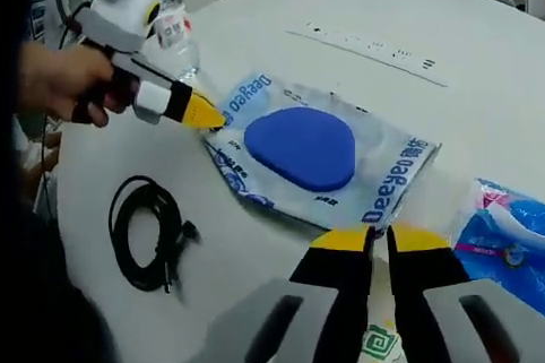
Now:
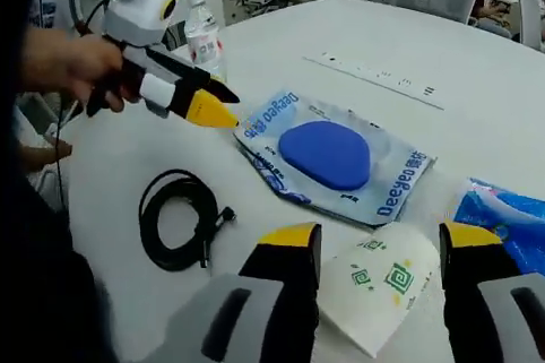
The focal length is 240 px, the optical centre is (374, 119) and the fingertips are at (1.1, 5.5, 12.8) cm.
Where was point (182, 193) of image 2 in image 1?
[147, 203]
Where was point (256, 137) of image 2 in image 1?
[220, 131]
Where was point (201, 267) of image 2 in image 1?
[166, 292]
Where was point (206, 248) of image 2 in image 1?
[168, 271]
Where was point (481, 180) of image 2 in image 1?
[491, 181]
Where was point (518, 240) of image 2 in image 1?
[535, 265]
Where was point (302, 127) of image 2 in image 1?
[273, 115]
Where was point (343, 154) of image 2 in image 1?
[321, 146]
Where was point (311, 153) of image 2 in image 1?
[283, 146]
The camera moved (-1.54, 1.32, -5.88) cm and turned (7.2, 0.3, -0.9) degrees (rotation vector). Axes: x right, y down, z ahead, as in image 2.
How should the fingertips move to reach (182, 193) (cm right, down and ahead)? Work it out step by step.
Same point in image 1: (147, 203)
Lens distortion: too large to triangulate
Depth by eye ≈ 19.6 cm
Right of the camera ≈ -21.7 cm
Down from the camera ≈ 8.4 cm
From the fingertips = (right, down, depth) − fingertips = (-21.7, 8.4, 19.6) − (1.1, 5.5, 12.8) = (-22.8, 2.9, 6.8) cm
Would the fingertips close on that exact spot? no
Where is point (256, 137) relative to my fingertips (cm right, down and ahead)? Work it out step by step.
Same point in image 1: (220, 131)
Lens distortion: too large to triangulate
Depth by eye ≈ 26.9 cm
Right of the camera ≈ -14.5 cm
Down from the camera ≈ 2.2 cm
From the fingertips = (right, down, depth) − fingertips = (-14.5, 2.2, 26.9) − (1.1, 5.5, 12.8) = (-15.6, -3.3, 14.1) cm
Would the fingertips close on that exact spot? no
